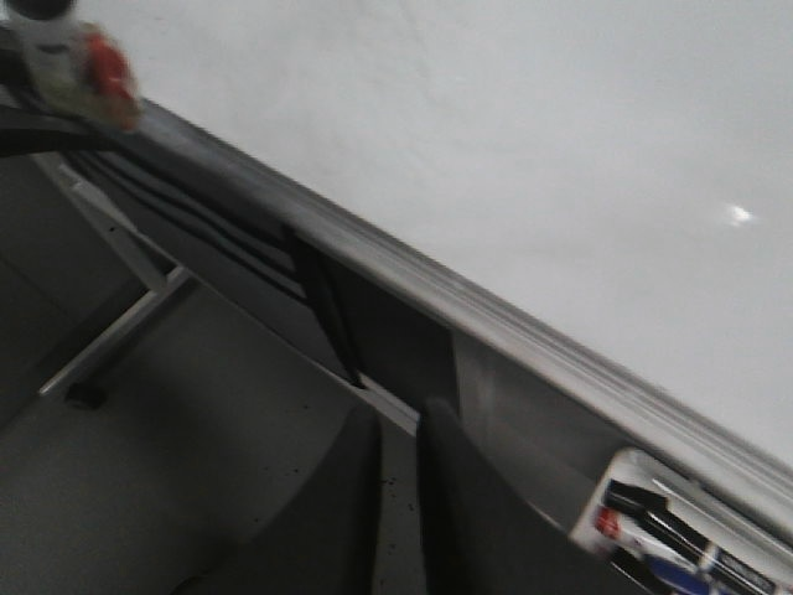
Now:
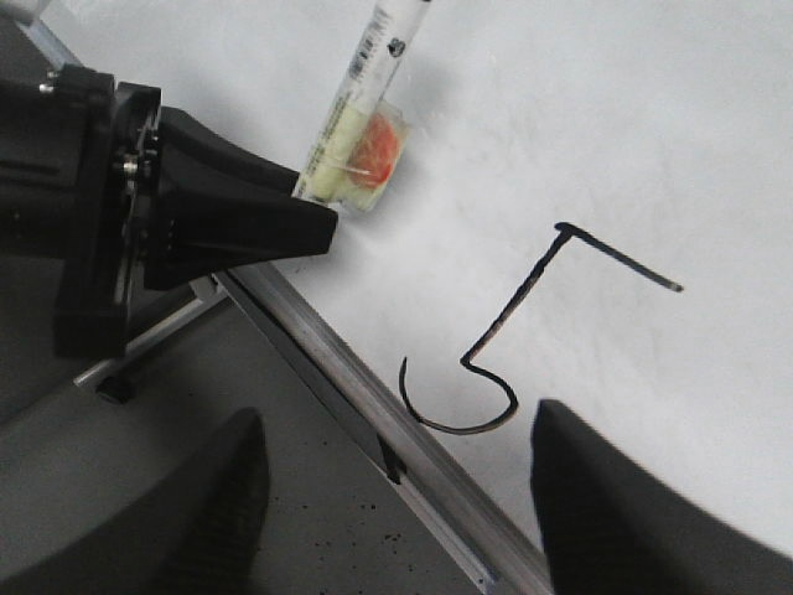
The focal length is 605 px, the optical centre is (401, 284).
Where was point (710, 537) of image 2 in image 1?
on the gripper
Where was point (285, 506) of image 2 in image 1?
[276, 474]
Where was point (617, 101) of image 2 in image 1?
out of view
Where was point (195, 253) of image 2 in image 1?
moved
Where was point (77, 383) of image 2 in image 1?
[43, 393]
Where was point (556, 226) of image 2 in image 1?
out of view
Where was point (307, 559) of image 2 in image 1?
hidden
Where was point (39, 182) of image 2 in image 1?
moved
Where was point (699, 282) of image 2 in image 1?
out of view
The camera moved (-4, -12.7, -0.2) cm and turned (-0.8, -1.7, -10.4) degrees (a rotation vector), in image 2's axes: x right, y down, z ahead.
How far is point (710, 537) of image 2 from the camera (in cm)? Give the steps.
In image 1: it moves with the camera, so can't triangulate
Depth by eye: about 7.0 cm
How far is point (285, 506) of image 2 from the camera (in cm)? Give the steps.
In image 1: (276, 474)
Lens distortion: small
With the camera's turn undone = (276, 474) rotated by (0.8, 1.7, 10.4) degrees = (264, 440)
Disparity in y = 440 - 506 = -66 px
Pixels from centre = 440 - 284 = 156 px
Depth = (focal length * move down - pixels from centre * move ahead) / disparity = (605 * (-12.7) - 156 * (-0.2)) / (-66) = (-7683.5 - (-31.2)) / (-66) = -7652.3 / (-66) = 115.9 cm
